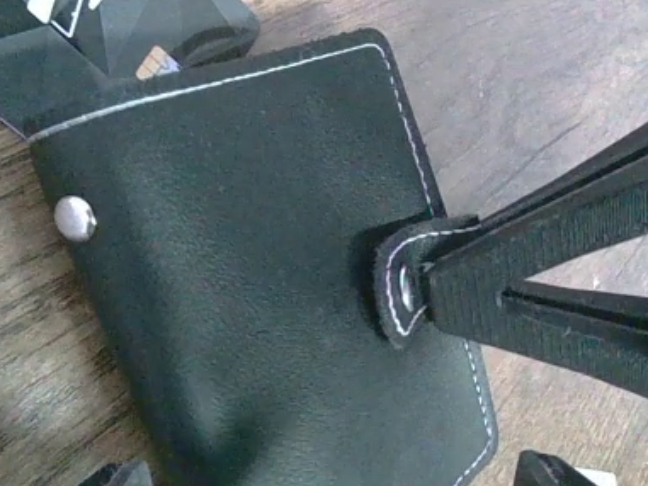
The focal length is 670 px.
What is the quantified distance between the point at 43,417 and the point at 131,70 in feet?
0.20

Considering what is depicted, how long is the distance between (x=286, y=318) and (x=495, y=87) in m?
0.12

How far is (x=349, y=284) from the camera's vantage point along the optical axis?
0.420 ft

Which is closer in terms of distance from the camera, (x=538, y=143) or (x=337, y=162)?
(x=337, y=162)

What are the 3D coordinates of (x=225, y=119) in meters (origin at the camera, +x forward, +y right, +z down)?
(0.111, -0.016, -0.020)

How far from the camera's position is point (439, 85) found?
0.18 m

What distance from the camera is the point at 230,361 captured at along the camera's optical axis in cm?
10.8

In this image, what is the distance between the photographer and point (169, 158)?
0.10 m

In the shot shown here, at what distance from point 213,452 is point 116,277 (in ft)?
0.10

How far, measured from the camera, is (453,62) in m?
0.19

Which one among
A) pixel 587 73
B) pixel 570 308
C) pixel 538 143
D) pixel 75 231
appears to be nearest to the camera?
pixel 75 231

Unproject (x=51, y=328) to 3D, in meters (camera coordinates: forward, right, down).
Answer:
(0.107, -0.044, 0.014)

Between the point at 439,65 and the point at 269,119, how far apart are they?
0.278 feet

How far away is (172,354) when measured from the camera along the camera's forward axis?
10.2 centimetres

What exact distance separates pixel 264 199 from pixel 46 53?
4.3 centimetres

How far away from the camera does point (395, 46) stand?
0.17 m

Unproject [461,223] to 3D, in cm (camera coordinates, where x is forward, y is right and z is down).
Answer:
(14.8, 3.1, -0.4)

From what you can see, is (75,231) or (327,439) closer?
(75,231)

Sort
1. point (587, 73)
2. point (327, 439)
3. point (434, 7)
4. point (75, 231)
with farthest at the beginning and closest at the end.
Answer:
point (587, 73) > point (434, 7) > point (327, 439) > point (75, 231)

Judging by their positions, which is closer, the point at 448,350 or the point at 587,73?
the point at 448,350

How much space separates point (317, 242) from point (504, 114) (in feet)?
0.35

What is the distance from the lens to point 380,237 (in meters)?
0.14

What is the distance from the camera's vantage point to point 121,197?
0.325 feet
